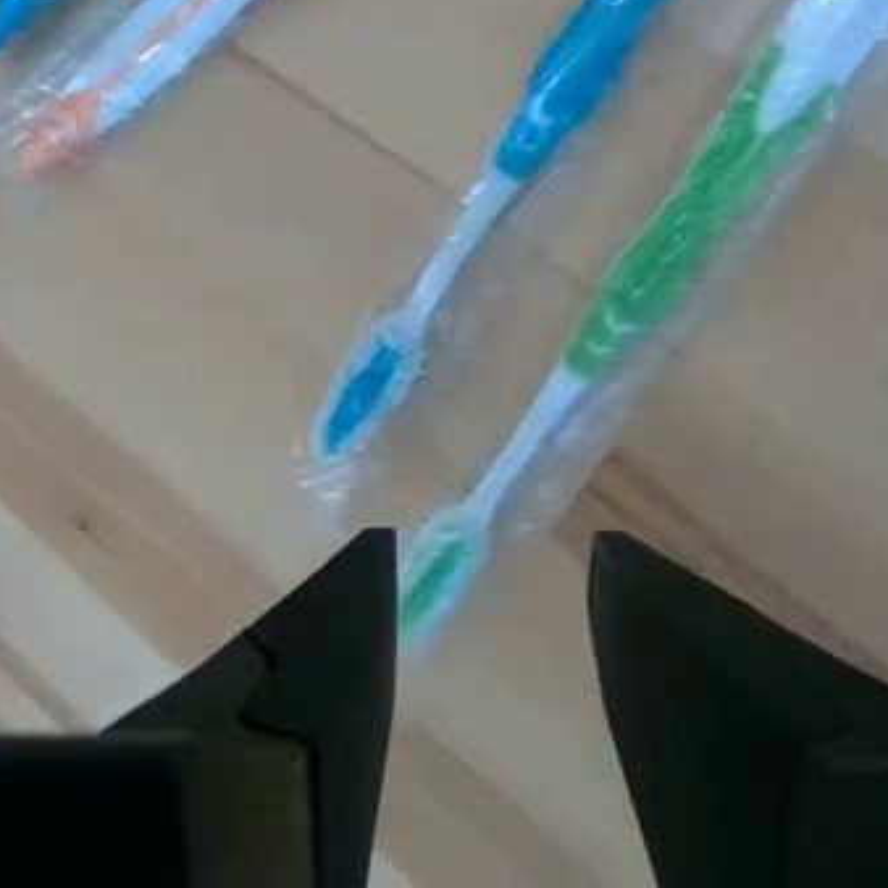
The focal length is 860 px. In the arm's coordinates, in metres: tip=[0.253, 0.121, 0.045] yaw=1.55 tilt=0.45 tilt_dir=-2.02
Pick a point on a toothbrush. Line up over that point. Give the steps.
Toothbrush: pixel (847, 30)
Spot straight below the gripper: (593, 466)
Offset right in the picture ≈ 0.036 m
Offset up in the picture ≈ 0.073 m
Picture right, in the arm's axes = (cos(yaw), sin(yaw)) = (cos(1.55), sin(1.55)) = (0.021, 1.000)
Picture up, in the arm's axes = (-sin(yaw), cos(yaw)) = (-1.000, 0.021)
Move = offset right · picture right + offset up · picture up = 0.036 · (0.021, 1.000) + 0.073 · (-1.000, 0.021) = (-0.072, 0.038) m
Goal = tip + move = (0.253, 0.121) + (-0.072, 0.038) = (0.181, 0.159) m
Distance to move = √((-0.072)² + 0.038²) = 0.081 m
Lined up before moving (within 0.02 m)? 0.081 ≥ 0.02, so no
